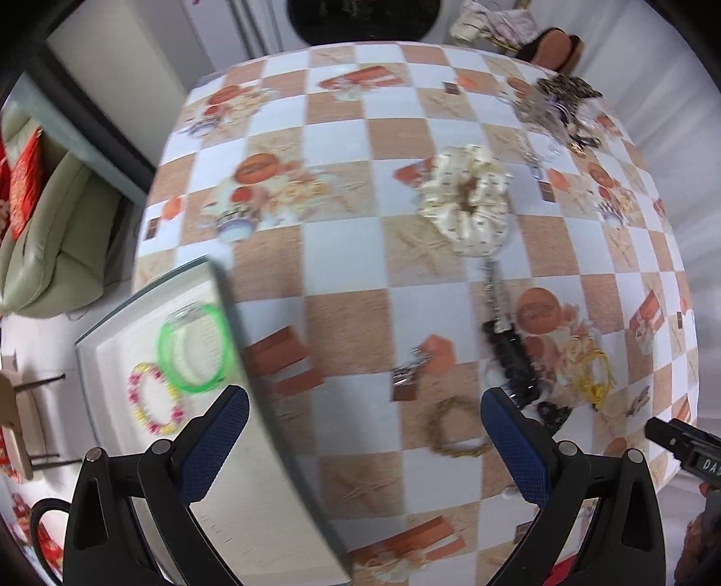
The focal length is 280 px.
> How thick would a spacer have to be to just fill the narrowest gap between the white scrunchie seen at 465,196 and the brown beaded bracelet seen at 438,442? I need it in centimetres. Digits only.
11.6
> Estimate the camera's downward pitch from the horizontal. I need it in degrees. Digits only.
77
